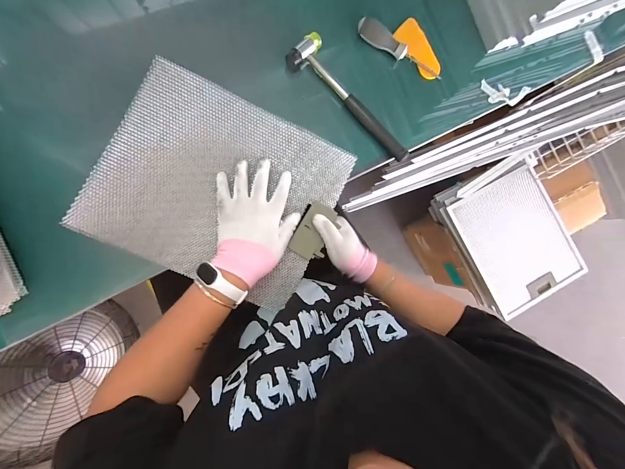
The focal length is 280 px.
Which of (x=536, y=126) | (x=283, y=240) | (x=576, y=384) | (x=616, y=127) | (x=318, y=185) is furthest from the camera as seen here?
(x=616, y=127)

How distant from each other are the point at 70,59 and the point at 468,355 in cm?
123.0

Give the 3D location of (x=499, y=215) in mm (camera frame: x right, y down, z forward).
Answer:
(514, -53, 771)

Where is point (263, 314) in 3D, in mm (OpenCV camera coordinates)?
(-77, 124, 426)

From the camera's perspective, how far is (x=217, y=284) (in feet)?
1.100

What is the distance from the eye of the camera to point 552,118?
0.682m

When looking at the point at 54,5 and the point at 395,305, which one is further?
the point at 54,5

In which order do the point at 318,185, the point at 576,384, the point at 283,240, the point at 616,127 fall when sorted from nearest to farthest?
the point at 576,384 → the point at 283,240 → the point at 318,185 → the point at 616,127

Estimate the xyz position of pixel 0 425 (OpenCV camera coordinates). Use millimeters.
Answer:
(-734, 450, 629)

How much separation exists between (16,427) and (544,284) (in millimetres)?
1374

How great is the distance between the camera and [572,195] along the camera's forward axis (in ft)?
3.132

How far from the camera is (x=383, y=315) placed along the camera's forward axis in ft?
0.990

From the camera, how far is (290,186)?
1.404 ft

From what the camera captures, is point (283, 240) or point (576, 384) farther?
point (283, 240)

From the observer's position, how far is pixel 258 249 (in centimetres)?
37.6

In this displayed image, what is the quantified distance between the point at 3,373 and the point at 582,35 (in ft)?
4.826

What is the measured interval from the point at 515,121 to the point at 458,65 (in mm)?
235

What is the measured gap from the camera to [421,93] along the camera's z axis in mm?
681

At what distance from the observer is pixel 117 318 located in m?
0.897

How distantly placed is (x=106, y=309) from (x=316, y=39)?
97.8 centimetres

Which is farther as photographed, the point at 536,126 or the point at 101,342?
the point at 101,342

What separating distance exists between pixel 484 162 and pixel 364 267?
19.76 inches

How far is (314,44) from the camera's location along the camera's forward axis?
16.70 inches
